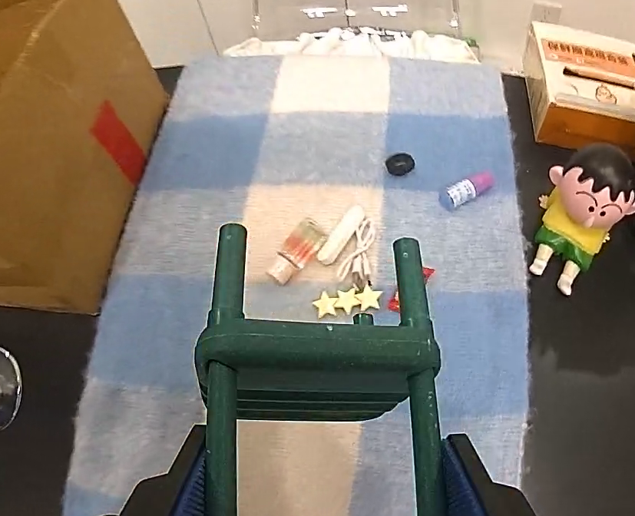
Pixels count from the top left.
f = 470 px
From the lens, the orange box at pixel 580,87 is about 0.40 m away.
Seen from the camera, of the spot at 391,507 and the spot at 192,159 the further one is the spot at 192,159.
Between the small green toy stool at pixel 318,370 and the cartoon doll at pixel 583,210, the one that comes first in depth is the small green toy stool.
